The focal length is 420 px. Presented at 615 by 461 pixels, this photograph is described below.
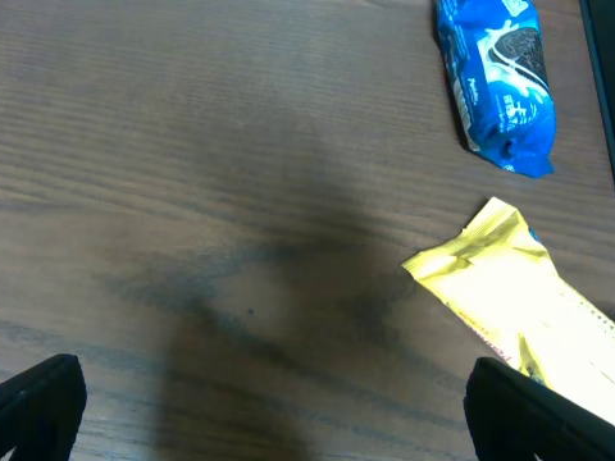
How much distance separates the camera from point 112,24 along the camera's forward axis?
0.260 m

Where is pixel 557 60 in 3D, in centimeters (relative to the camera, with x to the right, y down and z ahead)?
(16.5, -11.2, 28.8)

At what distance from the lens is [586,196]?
247mm

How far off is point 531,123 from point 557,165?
0.055 meters

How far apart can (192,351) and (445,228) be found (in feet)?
0.473

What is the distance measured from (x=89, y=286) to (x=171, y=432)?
0.259 feet

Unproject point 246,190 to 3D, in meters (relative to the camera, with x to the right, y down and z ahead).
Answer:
(-0.034, -0.022, 0.224)

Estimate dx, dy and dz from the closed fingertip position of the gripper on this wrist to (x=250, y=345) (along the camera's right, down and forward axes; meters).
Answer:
(-0.018, 0.020, 0.098)

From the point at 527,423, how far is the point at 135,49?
0.904 ft

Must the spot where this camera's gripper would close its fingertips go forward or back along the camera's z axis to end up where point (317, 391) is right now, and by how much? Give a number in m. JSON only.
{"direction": "forward", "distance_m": 0.094}

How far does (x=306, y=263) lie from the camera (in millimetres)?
212

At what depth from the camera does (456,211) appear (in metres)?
0.234

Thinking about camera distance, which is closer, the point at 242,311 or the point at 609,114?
the point at 242,311

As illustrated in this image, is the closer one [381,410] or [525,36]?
[381,410]

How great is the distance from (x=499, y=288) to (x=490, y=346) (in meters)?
0.034

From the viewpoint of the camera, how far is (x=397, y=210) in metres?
0.230

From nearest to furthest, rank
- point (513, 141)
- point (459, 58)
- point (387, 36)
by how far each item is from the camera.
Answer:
point (513, 141)
point (459, 58)
point (387, 36)

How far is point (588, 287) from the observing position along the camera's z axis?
0.738ft

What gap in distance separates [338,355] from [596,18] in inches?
11.38

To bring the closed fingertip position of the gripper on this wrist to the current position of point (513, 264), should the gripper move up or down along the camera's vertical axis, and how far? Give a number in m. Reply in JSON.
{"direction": "up", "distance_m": 0.019}

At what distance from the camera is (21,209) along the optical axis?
8.06 inches

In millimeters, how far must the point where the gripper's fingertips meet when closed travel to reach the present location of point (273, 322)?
104

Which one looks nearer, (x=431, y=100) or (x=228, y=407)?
(x=228, y=407)

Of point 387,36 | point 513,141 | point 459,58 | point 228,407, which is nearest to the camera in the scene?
point 228,407

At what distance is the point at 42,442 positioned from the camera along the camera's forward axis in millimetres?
78

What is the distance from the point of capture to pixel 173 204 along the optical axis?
0.709 ft

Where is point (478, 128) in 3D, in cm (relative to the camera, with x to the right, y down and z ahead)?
(9.1, -5.5, 23.2)
